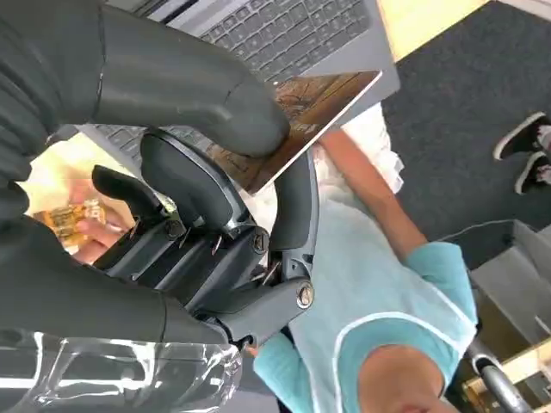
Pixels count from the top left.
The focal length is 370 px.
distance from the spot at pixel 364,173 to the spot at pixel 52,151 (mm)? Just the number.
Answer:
568
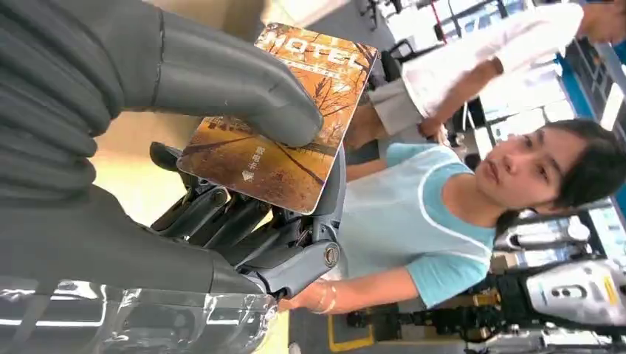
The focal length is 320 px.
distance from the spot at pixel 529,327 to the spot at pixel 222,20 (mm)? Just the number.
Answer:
1932
